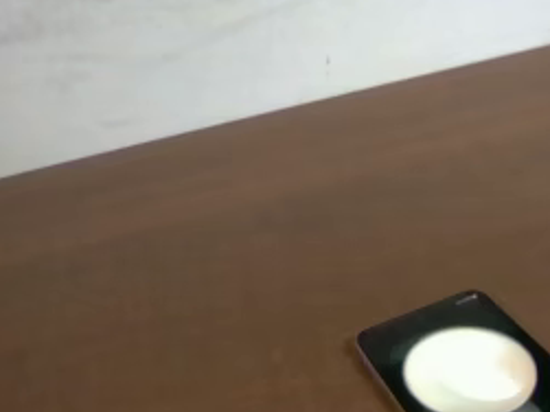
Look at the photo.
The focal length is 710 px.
<question>How far does the camera sit from the spot at x=224, y=373 in cm? No need to be exact. Just the number.</question>
<answer>36</answer>
<question>Which one is closer to the lens, the spot at x=275, y=393 or the spot at x=108, y=264, in this image?</question>
<answer>spot at x=275, y=393</answer>
<question>Say whether the spot at x=9, y=402 is located less than 20 centimetres from the camera that shot this.</question>
<answer>No.</answer>
<question>Which is further into the scene, the spot at x=454, y=349 or the spot at x=325, y=51?</question>
<answer>spot at x=325, y=51</answer>
<question>The spot at x=209, y=373: less than 63 centimetres from camera?</question>
<answer>Yes.</answer>
<question>How far apart are the spot at x=454, y=349 and the spot at x=224, y=373 in real space, point to point in cm? No need to be exact. Just the number.</question>
<answer>11</answer>
